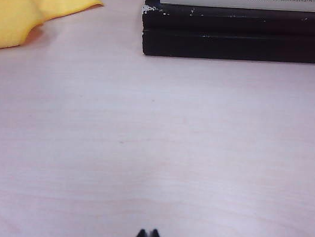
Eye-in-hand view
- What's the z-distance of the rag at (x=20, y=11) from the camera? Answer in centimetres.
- 37.1 cm
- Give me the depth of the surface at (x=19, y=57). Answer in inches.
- 13.3 in
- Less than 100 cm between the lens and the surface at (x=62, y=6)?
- yes
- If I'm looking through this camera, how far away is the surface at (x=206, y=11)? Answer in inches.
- 12.5 in
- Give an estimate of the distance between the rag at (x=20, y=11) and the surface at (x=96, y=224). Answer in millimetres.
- 312 mm
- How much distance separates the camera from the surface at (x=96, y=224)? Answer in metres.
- 0.186 m
